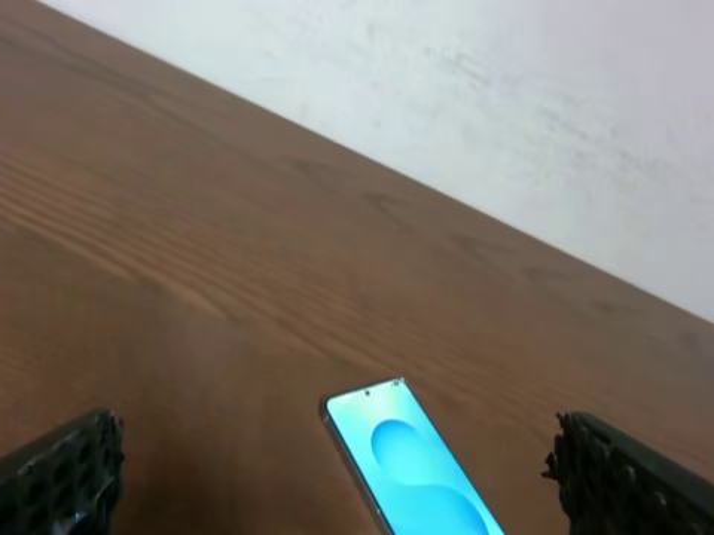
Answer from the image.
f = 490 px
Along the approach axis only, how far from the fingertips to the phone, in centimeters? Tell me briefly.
11.5 centimetres from the fingertips.

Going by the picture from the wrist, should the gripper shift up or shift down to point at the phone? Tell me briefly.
The answer is down.

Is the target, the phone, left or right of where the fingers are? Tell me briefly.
It's right for the phone.

